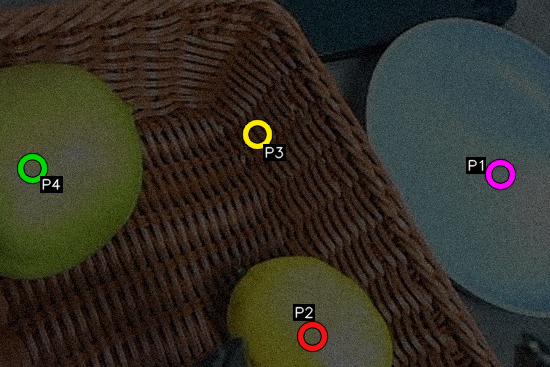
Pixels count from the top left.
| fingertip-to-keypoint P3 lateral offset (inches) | 2.5 to the left |
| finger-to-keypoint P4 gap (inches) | 6.6 |
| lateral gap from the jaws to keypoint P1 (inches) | 3.0 to the right |
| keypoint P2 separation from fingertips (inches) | 6.1 |
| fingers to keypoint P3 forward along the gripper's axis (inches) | 9.6 |
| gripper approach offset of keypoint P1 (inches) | 13.0 |
